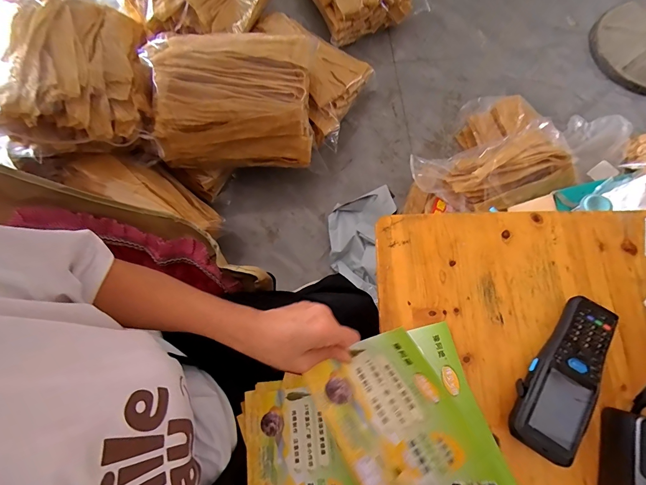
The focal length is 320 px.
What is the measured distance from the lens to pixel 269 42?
761mm

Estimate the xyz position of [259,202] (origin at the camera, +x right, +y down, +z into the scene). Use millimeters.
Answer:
(-201, -126, 1023)

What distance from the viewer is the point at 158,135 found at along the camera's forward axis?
78.8 centimetres

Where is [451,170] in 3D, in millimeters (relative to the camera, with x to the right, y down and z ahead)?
(348, -194, 877)

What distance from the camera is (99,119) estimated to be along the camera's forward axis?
2.448 feet

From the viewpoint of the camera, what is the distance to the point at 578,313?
0.374 m

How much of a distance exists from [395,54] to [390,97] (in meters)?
0.200

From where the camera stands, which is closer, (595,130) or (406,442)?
(406,442)

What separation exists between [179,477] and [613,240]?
0.548m

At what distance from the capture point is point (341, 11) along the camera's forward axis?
943 mm

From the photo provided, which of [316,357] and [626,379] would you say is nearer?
[316,357]

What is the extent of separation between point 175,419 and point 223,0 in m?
0.973

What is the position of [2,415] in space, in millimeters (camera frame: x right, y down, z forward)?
(-162, 88, 164)

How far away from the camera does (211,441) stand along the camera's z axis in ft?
1.245

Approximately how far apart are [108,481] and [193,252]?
1.186 ft

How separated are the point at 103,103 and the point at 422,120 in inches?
35.03

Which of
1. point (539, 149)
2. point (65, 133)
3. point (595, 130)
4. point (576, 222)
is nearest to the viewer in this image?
point (576, 222)

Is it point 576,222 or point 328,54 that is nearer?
point 576,222

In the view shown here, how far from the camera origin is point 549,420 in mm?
398

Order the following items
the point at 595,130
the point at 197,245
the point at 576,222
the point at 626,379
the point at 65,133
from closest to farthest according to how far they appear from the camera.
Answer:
the point at 626,379, the point at 576,222, the point at 197,245, the point at 65,133, the point at 595,130

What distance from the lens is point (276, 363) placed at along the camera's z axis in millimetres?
321

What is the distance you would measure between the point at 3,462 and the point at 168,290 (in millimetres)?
180

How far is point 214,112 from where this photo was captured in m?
0.756
